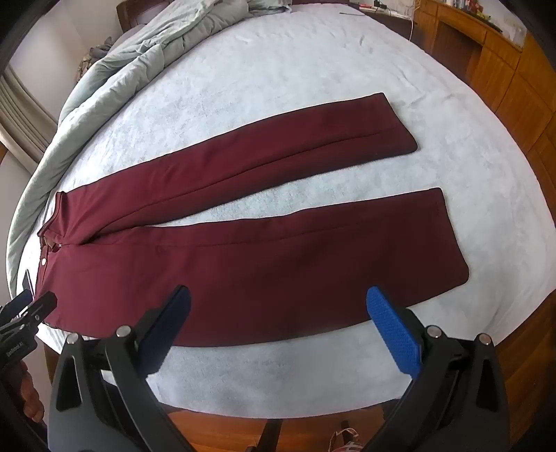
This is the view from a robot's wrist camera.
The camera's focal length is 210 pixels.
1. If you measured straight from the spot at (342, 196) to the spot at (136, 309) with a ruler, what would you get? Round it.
Roughly 34 cm.
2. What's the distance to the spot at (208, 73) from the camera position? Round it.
The camera is 52 cm from the spot at (208, 73).
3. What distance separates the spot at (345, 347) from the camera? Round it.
The depth is 20 cm.
